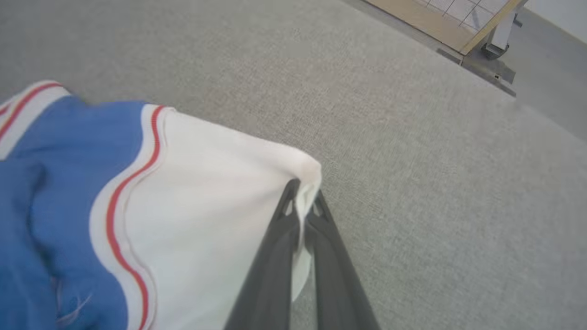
Given the point at (352, 38) and the white cloth located at (219, 183), return the one farther from the camera. -> The point at (352, 38) is further.
Range to the point at (539, 149), in cm? -> I'd say 17.9 centimeters.
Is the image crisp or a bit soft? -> It is a bit soft and hazy, with fine detail slightly blurred.
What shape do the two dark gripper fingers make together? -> They make a narrow upside-down V, coming together toward the top.
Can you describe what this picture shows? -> A dark two-fingered gripper is at a piece of fabric lying on a plain grey surface, with part of another object visible at the top right.
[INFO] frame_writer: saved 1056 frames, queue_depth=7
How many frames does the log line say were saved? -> 1056 frames
Give the depth of the point at (91, 42) relative to the camera. Use cm. -> The depth is 16.9 centimeters.
